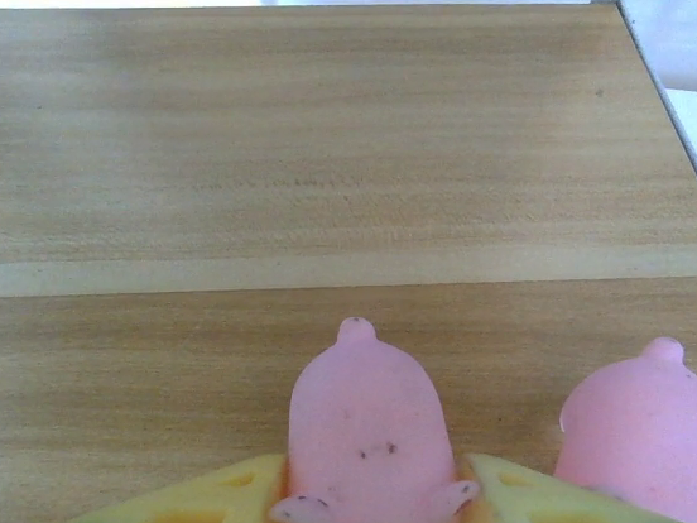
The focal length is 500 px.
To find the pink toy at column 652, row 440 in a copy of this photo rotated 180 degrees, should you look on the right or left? left
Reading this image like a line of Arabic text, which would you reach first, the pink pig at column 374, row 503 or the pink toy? the pink toy
